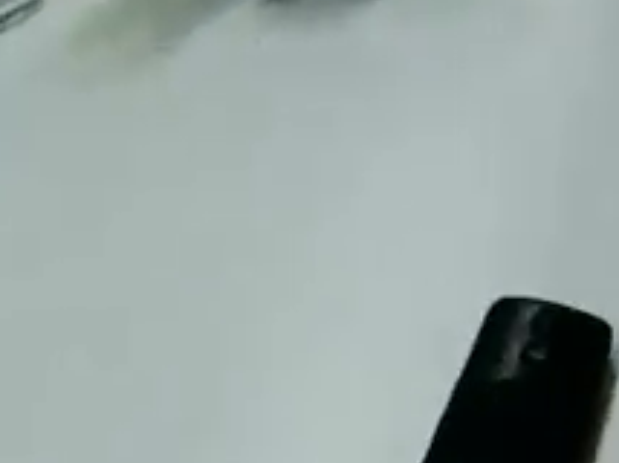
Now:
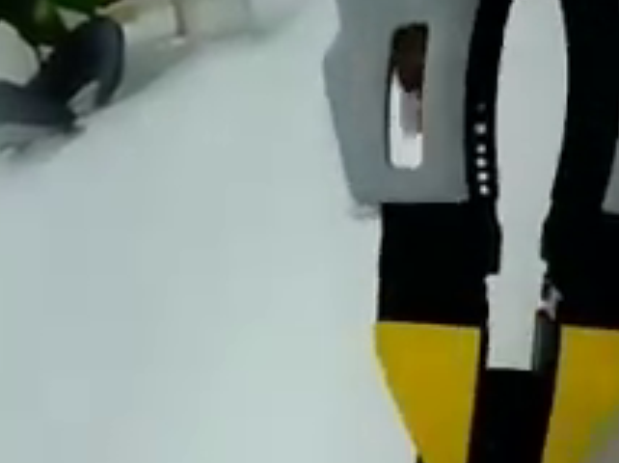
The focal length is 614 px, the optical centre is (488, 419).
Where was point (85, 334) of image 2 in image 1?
out of view
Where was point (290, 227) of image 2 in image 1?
out of view
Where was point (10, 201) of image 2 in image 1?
[321, 48]
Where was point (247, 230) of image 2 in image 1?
out of view
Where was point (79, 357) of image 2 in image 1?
out of view
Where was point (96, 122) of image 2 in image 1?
out of view
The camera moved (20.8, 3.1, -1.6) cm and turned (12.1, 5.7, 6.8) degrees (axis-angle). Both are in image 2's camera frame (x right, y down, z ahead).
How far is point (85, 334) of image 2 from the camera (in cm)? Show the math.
In image 1: out of view, so can't triangulate
Depth by eye: about 22.2 cm
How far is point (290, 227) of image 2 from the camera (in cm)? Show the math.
In image 1: out of view, so can't triangulate
Depth by eye: about 26.3 cm
